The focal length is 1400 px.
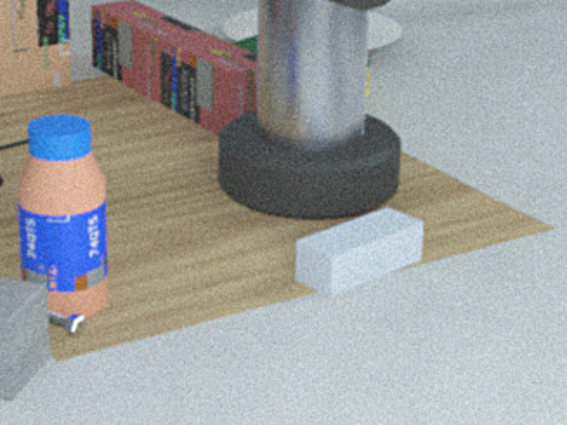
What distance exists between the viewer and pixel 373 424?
0.60 metres

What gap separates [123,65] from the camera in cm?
101.8

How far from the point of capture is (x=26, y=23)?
982 millimetres

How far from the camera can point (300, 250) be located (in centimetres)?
72.1

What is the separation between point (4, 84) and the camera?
98.9cm
